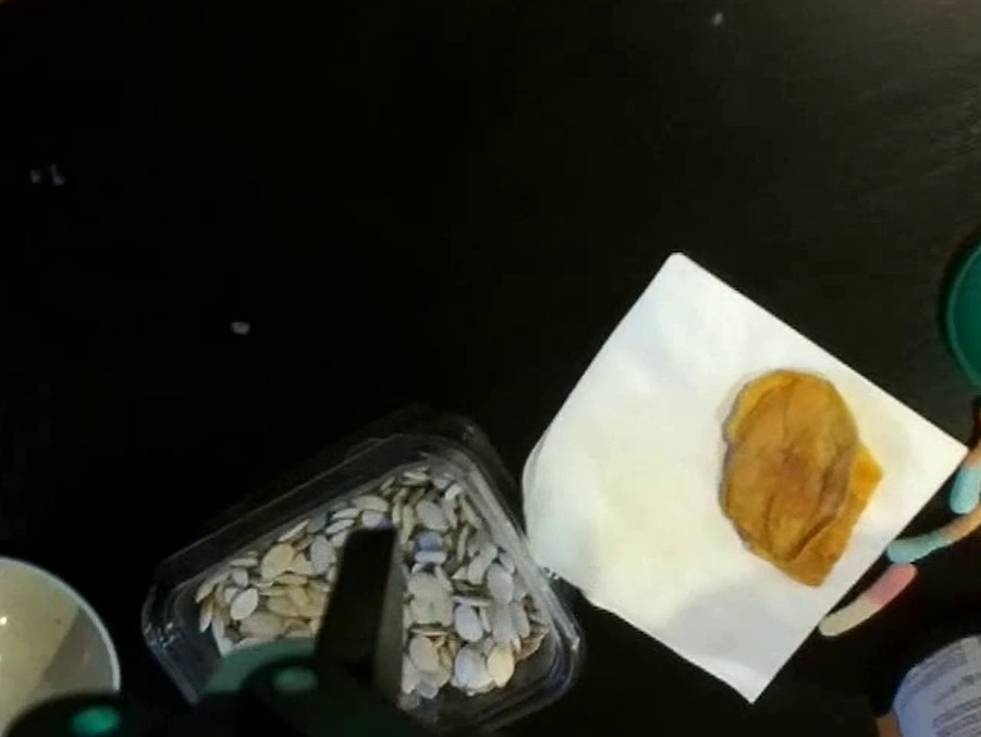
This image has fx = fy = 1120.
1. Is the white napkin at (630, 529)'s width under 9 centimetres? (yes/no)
no
